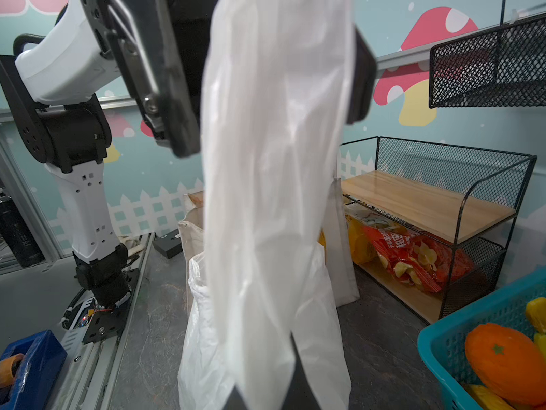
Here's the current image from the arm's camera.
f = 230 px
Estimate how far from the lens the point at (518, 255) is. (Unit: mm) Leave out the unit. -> 445
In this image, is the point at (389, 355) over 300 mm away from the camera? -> Yes.
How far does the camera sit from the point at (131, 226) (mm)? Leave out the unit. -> 799
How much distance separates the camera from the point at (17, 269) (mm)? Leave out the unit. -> 719
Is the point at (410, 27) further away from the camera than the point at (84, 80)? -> Yes.
